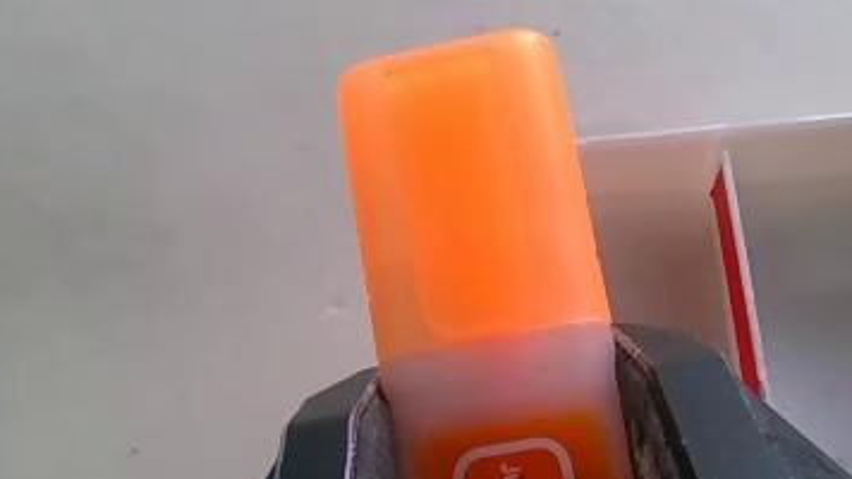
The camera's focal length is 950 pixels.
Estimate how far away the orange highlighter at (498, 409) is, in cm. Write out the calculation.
Actual size ≈ 2.2 cm
Edge pixels: (395, 424), (616, 393)
Apparent size = sqrt((616 - 395)^2 + (424 - 393)^2) = 223 px
Distance from the camera = focal length * actual size / apparent size = 950 * 2.2 / 223 = 9.4 cm
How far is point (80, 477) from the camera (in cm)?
14.8
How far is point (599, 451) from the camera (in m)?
0.09
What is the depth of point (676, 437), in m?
0.07
